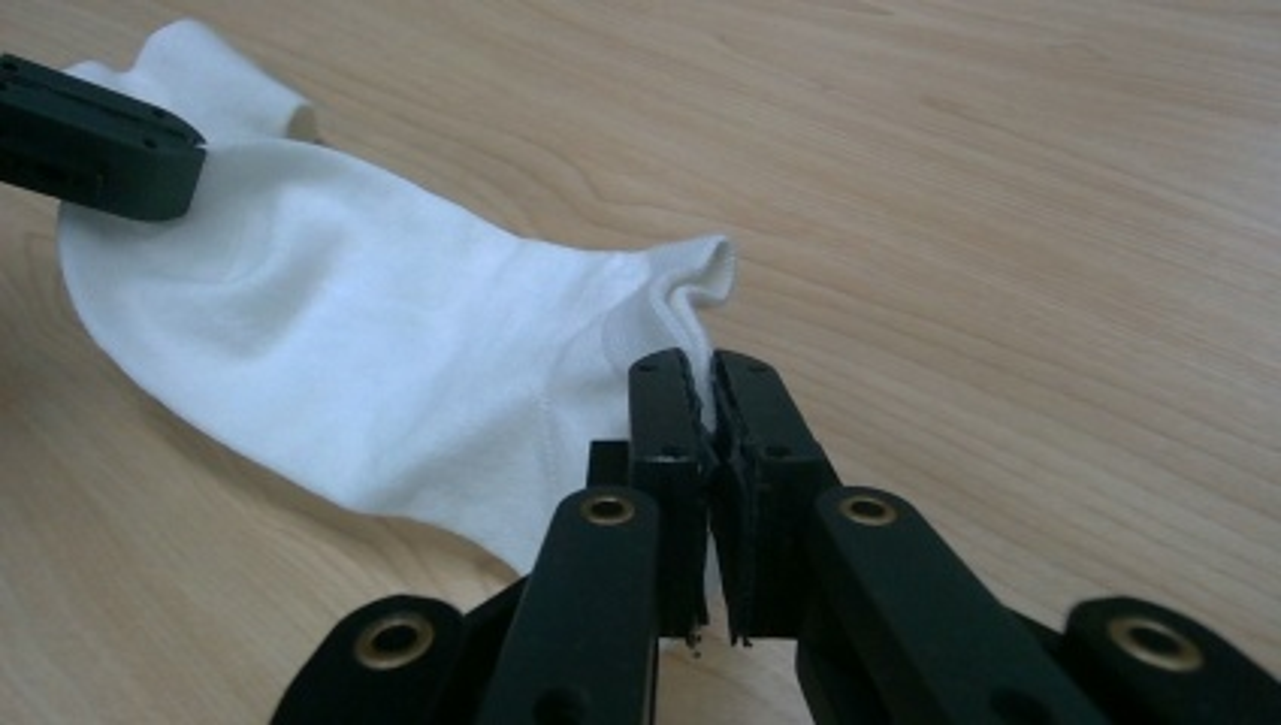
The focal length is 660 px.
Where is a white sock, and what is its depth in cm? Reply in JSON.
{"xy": [348, 348], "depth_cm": 16.3}
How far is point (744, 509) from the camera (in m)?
0.079
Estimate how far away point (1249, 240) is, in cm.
18.9
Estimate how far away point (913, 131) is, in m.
0.230
